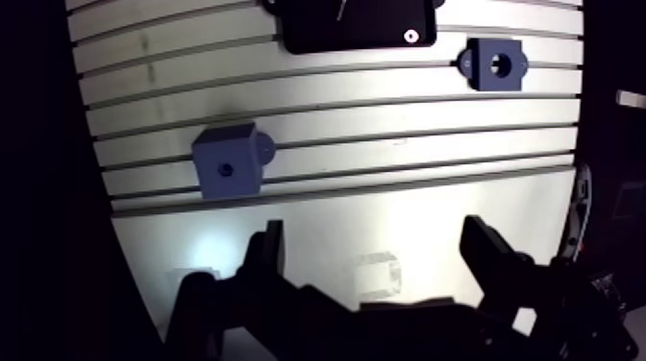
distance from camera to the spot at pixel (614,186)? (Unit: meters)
about 1.672 meters
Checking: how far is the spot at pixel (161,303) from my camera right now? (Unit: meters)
about 0.603 meters
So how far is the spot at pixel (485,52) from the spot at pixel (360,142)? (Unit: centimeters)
about 22.2 centimeters
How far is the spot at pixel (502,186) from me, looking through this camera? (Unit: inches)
about 21.1 inches
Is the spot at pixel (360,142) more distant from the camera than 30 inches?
no
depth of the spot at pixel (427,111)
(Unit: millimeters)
about 497 millimeters
